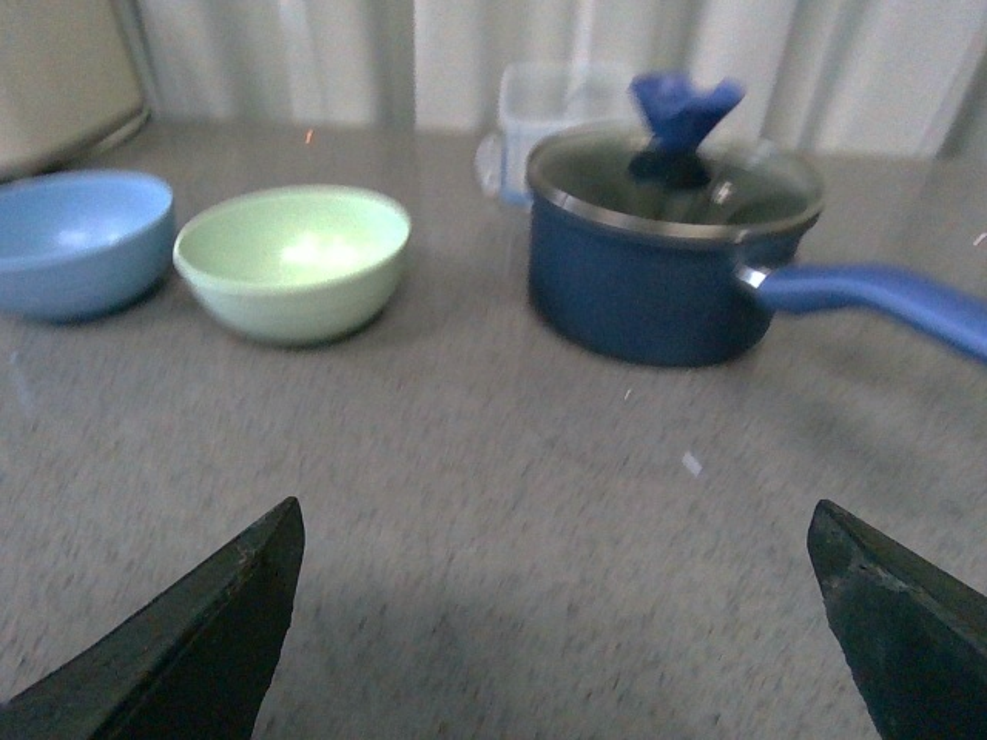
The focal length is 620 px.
- Suppose a robot must pull the long blue handle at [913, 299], not push it, so it ends up further off-centre in the image. Which side of the long blue handle should the gripper hold, left or right?
- right
- To move the green bowl at [289, 265] farther from the frame's centre, would a left or right pan of the camera help?
- right
